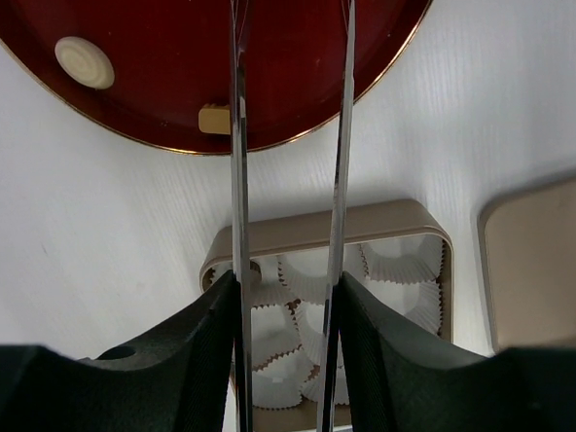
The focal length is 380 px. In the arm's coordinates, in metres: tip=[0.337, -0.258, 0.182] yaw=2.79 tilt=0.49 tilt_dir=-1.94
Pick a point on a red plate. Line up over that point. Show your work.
Red plate: at (165, 43)
Spot straight below the gripper: (286, 177)
Gap right in the picture ≈ -0.083 m
Gap up in the picture ≈ 0.094 m
Picture right, in the arm's axes = (cos(yaw), sin(yaw)) = (cos(2.79), sin(2.79)) = (-0.939, 0.344)
Picture up, in the arm's axes = (-sin(yaw), cos(yaw)) = (-0.344, -0.939)
Move = gap right · picture right + gap up · picture up = -0.083 · (-0.939, 0.344) + 0.094 · (-0.344, -0.939) = (0.046, -0.117) m
Target = tip + move = (0.337, -0.258) + (0.046, -0.117) = (0.383, -0.375) m
Distance to move = √(0.046² + (-0.117)²) = 0.126 m
Already lined up (within 0.02 m)? 0.126 ≥ 0.02, so no
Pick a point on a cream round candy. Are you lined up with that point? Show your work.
Cream round candy: at (82, 59)
Spot straight below the gripper: (286, 177)
Gap right in the picture ≈ -0.135 m
Gap up in the picture ≈ 0.084 m
Picture right, in the arm's axes = (cos(yaw), sin(yaw)) = (cos(2.79), sin(2.79)) = (-0.939, 0.344)
Picture up, in the arm's axes = (-sin(yaw), cos(yaw)) = (-0.344, -0.939)
Move = gap right · picture right + gap up · picture up = -0.135 · (-0.939, 0.344) + 0.084 · (-0.344, -0.939) = (0.098, -0.125) m
Target = tip + move = (0.337, -0.258) + (0.098, -0.125) = (0.435, -0.383) m
Distance to move = √(0.098² + (-0.125)²) = 0.159 m
Lined up (within 0.02 m)? 0.159 ≥ 0.02, so no
